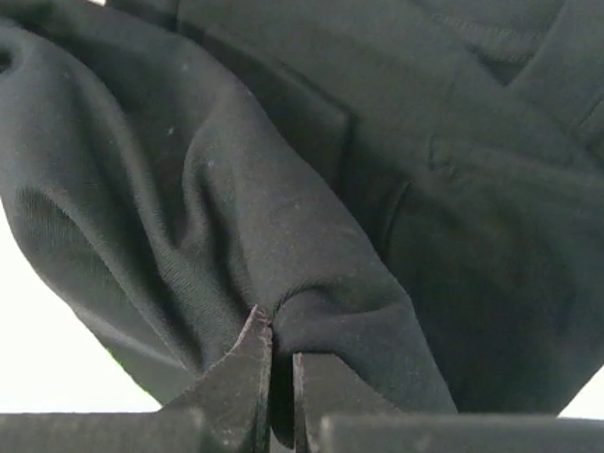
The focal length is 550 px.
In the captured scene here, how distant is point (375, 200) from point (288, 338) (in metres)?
0.11

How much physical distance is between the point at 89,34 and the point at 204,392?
191 millimetres

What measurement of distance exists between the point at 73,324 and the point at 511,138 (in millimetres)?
313

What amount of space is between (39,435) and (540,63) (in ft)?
0.61

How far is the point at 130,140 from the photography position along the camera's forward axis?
19.4 cm

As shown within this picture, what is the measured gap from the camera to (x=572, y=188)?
17.5 cm

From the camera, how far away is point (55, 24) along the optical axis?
22.6cm

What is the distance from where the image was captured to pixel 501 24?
188 millimetres

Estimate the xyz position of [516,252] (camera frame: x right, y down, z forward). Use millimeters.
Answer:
(73, 9, 189)

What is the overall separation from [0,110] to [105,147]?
0.04 meters

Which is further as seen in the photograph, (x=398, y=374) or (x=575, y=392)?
(x=575, y=392)

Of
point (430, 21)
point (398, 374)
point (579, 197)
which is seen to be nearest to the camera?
point (398, 374)

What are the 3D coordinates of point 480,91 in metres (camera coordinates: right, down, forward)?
(0.061, -0.046, 0.190)

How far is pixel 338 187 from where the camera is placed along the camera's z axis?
0.22m

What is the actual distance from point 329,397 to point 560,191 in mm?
128

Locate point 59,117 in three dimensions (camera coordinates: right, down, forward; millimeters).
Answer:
(-87, -39, 194)

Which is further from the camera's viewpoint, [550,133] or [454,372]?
[454,372]

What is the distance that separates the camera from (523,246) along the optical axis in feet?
0.61

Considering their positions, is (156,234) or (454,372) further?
(454,372)

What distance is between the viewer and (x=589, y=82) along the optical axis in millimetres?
173

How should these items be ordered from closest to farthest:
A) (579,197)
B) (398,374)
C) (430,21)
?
(398,374) → (579,197) → (430,21)

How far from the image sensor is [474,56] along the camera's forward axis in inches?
7.55

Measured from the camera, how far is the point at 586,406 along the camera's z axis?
0.616 feet
